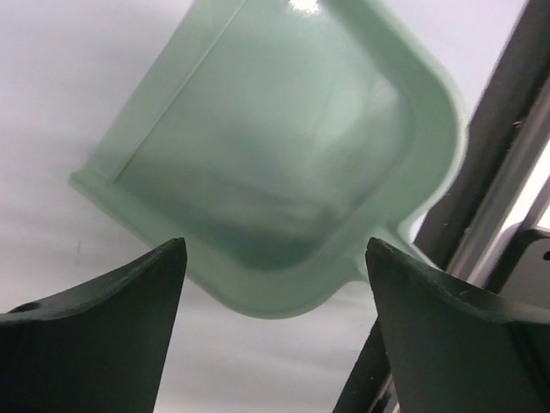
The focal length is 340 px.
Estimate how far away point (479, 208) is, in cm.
18.5
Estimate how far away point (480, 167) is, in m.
0.172
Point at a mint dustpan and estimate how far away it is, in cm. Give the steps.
Position in the image: (284, 155)
Endpoints: (161, 52), (412, 230)
Apparent size = sqrt((412 - 161)**2 + (230 - 52)**2) = 308 px
Physical size ~ 13.5 cm
Distance from the camera = focal length * physical size / apparent size = 340 * 13.5 / 308 = 14.9 cm
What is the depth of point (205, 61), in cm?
14.3
